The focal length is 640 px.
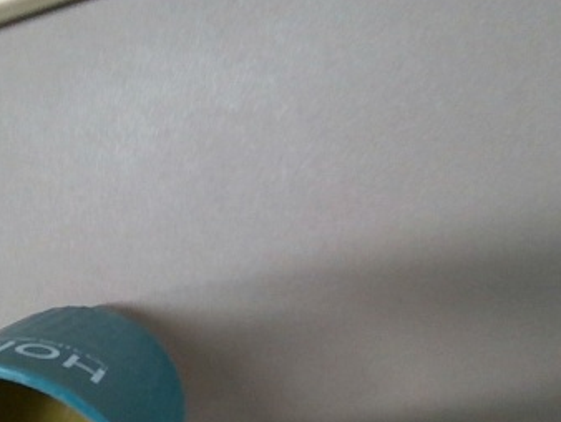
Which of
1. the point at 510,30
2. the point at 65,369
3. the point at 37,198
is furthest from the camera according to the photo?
the point at 37,198

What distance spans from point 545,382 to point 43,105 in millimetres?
204

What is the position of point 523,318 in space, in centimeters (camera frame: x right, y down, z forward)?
(8.0, 3.6, 22.1)

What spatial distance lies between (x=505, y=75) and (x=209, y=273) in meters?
0.118

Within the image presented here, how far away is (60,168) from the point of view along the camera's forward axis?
0.784 ft

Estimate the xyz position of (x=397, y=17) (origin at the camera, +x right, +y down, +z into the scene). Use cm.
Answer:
(3.7, -6.3, 22.3)

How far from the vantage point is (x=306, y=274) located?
229 mm

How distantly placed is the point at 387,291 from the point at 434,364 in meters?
0.030

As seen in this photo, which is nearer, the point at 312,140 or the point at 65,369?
the point at 65,369

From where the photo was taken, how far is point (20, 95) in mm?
240

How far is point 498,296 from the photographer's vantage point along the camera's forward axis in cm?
22.2

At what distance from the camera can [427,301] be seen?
22.5 centimetres

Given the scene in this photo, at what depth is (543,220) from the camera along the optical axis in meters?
0.220

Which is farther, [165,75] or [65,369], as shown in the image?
[165,75]

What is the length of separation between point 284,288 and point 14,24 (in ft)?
0.466

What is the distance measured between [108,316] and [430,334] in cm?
11.4

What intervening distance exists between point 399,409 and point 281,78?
123 millimetres

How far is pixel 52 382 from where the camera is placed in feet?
0.431

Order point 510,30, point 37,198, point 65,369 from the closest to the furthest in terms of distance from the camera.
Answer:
point 65,369 < point 510,30 < point 37,198

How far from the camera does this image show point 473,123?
221mm

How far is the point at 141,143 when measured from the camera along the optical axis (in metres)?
0.235

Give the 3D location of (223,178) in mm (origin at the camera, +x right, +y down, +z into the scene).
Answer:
(-21, -11, 232)
